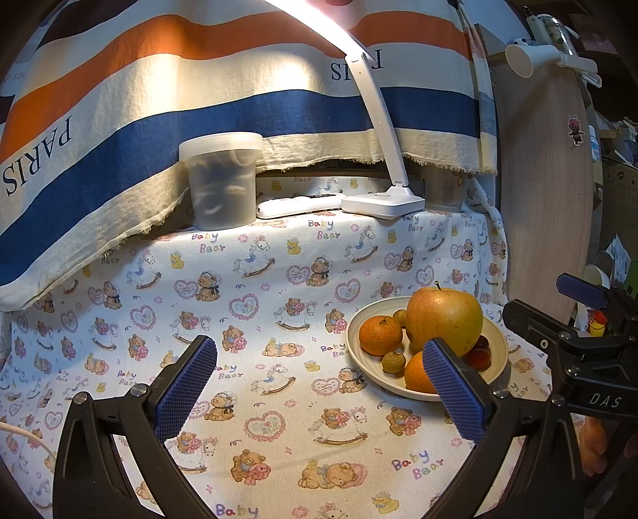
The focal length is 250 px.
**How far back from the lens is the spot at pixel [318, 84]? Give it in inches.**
11.3in.

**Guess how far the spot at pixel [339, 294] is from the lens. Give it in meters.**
0.314m.

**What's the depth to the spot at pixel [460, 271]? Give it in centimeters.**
35.5cm.

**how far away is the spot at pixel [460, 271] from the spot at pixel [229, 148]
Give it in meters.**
0.377m.

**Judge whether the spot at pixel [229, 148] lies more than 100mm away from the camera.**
Yes.

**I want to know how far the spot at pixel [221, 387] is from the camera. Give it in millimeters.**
217mm.

